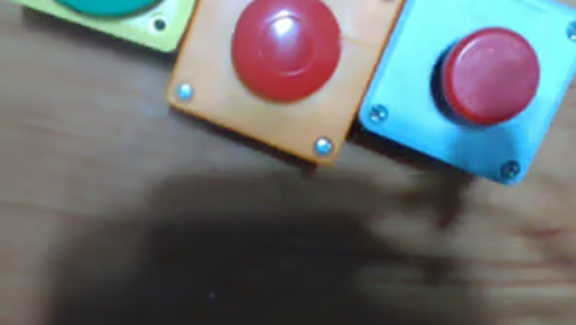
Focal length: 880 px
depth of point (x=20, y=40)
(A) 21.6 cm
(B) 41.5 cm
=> B
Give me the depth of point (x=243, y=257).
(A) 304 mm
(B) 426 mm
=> B
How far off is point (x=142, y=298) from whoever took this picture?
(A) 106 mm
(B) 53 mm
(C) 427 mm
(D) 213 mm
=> C
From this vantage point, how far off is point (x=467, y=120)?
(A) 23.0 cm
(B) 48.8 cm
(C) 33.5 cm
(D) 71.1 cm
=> C
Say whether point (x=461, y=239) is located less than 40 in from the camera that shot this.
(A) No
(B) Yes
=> B
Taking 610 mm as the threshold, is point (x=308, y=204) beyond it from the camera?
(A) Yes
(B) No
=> B
